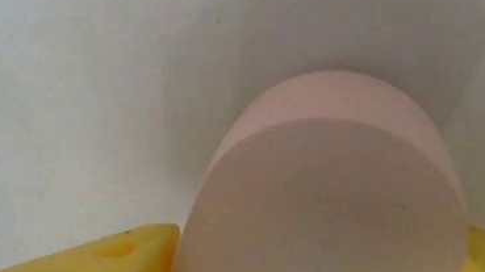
Operator: my fingertips and the peach case at <321, 238>, less than 5.1 centimeters apart?
Robot: yep
